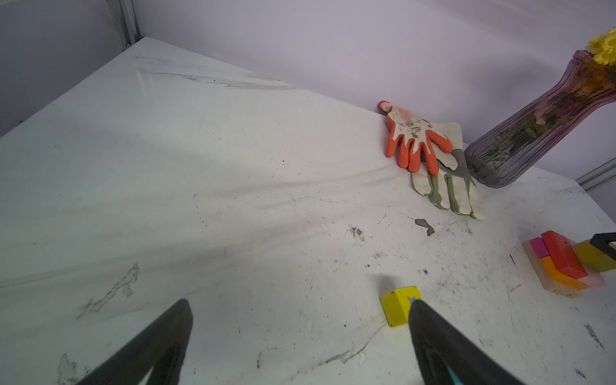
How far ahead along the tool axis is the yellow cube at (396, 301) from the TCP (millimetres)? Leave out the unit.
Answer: 84
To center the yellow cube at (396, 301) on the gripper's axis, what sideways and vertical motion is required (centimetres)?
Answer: 9.6 right / 10.3 down
